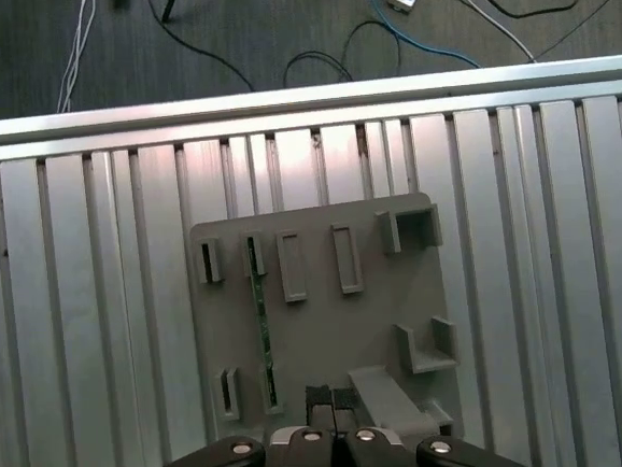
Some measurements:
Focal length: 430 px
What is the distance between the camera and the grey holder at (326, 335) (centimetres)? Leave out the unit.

35.7

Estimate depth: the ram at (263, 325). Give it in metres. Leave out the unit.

0.341

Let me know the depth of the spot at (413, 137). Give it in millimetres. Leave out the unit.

376

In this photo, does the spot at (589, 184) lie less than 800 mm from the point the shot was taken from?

Yes

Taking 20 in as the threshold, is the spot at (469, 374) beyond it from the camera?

No

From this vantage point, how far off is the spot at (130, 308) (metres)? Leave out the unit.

0.358

